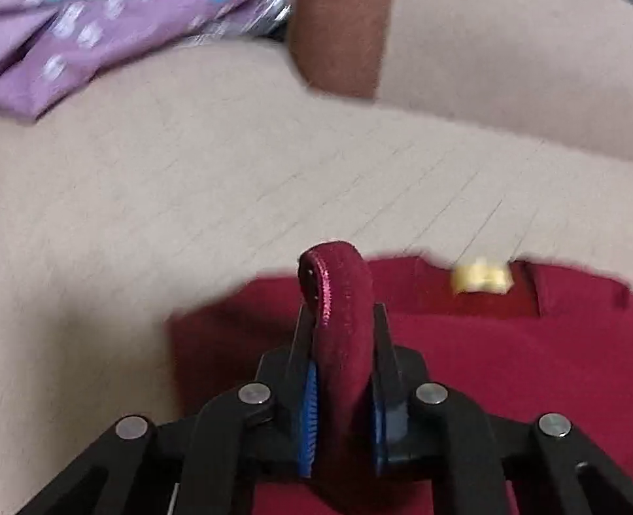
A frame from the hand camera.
what depth is pixel (528,127) at
[centimetres] 44.4
How far away from the viewer does pixel (392,409) sit? [centimetres] 7.9
From pixel (324,80), how far is pixel (556,169)? [centimetres] 28.6
Taking pixel (90,514) as the closer one, how much farther is pixel (337,362)? [centimetres] 3.7
